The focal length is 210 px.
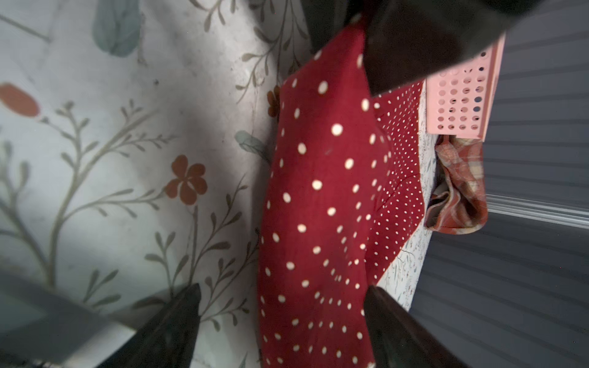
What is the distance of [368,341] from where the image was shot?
0.418ft

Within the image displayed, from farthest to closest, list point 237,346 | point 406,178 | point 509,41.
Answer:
point 509,41 → point 406,178 → point 237,346

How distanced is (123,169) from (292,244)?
0.07 m

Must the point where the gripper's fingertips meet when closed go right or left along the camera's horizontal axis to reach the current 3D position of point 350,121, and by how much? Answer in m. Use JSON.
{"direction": "right", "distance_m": 0.020}

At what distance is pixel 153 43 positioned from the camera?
7.4 cm

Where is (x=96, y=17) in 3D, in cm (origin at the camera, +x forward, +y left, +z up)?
(6.4, 5.9, 4.7)

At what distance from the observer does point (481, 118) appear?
33.1 centimetres

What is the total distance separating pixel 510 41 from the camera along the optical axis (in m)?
0.44

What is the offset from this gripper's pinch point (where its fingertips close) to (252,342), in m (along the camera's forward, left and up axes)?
(0.033, 0.022, -0.043)

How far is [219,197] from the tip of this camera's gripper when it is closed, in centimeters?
5.5

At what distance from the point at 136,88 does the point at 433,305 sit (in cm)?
71.6

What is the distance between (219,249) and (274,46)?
10.5 centimetres

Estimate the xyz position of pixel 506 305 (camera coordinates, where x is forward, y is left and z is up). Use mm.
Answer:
(488, -521, -274)

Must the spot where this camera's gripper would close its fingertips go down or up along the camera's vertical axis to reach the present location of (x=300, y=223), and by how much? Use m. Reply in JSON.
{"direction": "up", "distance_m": 0.036}

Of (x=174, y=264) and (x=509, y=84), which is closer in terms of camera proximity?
(x=174, y=264)

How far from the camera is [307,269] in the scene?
0.281 feet

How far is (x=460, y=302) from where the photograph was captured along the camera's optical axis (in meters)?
0.52

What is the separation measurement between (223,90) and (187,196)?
0.157ft

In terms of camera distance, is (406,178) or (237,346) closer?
(237,346)

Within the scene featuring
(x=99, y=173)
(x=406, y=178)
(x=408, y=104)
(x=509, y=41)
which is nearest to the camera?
(x=99, y=173)

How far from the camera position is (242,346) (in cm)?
12.3

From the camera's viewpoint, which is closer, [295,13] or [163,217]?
[163,217]

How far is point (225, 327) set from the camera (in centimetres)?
11.2

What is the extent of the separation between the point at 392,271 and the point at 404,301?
0.529 feet

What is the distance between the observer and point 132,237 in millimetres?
77

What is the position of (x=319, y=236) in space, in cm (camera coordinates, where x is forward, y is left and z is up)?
(8.1, -1.3, -2.0)

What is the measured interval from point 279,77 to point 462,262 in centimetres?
73.4
